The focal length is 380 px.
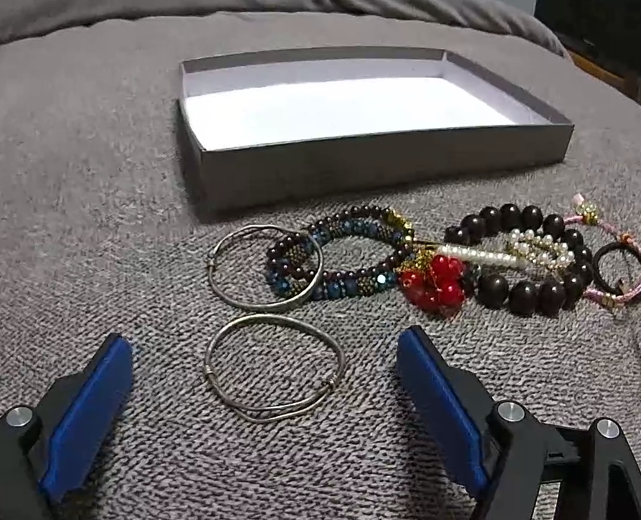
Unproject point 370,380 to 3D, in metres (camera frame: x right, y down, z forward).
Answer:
(0.018, 0.041, 0.126)

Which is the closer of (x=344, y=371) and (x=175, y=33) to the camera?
(x=344, y=371)

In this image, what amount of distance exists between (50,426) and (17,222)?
0.17 metres

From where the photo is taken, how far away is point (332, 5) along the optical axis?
667 mm

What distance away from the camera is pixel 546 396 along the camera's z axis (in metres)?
0.12

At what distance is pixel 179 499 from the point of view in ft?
0.29

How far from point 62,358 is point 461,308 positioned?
160 millimetres

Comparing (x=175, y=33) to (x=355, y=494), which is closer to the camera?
(x=355, y=494)

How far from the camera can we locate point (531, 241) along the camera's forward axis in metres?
0.19

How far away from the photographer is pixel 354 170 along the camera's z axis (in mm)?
205

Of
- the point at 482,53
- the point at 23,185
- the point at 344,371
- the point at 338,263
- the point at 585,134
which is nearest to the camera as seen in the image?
the point at 344,371

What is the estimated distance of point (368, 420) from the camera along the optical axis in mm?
114

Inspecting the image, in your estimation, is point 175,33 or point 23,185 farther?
point 175,33

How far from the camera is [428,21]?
0.73 meters

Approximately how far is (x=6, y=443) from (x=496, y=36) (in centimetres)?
101.2

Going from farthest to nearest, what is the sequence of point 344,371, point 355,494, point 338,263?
point 338,263, point 344,371, point 355,494

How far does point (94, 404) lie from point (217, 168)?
5.02 inches

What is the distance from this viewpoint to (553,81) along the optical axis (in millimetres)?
509

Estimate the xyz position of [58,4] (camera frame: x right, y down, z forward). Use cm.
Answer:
(-52.4, -53.1, 52.2)

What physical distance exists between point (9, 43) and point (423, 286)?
34.43 inches

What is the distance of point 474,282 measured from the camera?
162 millimetres

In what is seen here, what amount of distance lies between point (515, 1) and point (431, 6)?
1.30 m

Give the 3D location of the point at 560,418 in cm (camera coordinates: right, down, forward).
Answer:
(9.4, 6.2, 11.8)
